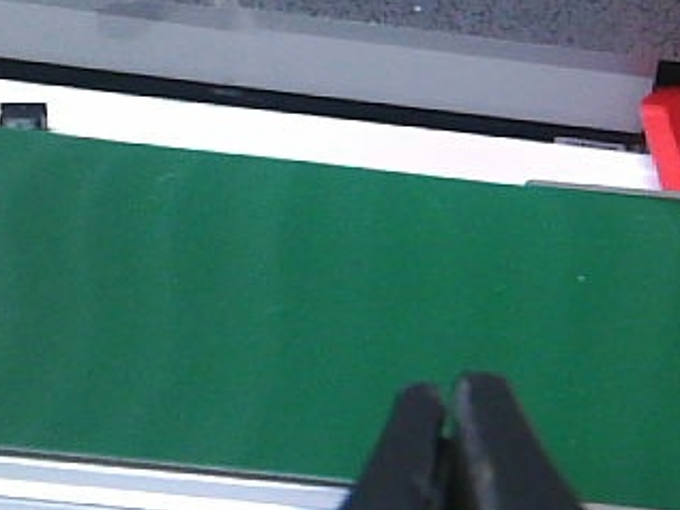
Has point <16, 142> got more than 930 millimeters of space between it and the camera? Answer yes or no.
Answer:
No
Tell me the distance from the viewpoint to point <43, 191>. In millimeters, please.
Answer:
Somewhere near 350 millimeters.
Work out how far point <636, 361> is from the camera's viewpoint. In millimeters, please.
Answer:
Roughly 292 millimeters.
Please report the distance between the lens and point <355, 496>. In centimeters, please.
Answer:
Around 9.0 centimeters.
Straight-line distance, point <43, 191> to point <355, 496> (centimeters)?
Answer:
Around 28.0 centimeters.
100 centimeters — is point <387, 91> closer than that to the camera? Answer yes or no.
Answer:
Yes
